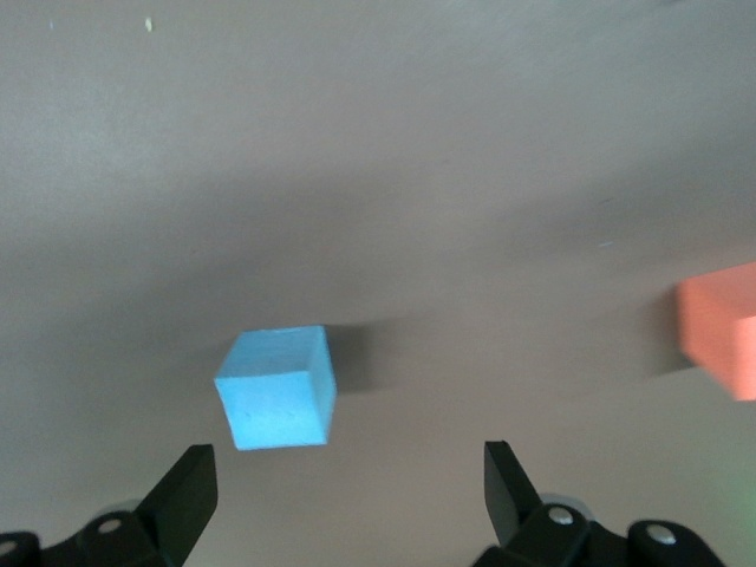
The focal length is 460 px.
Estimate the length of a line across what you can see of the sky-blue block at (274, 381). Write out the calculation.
Real span ≈ 8.1 cm
Opposite edges: (270, 329), (280, 447)
Span in the image = √((280 - 270)² + (447 - 329)²) = 118 px
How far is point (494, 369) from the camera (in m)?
0.341
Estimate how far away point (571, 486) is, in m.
0.385
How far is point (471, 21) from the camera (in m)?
0.252
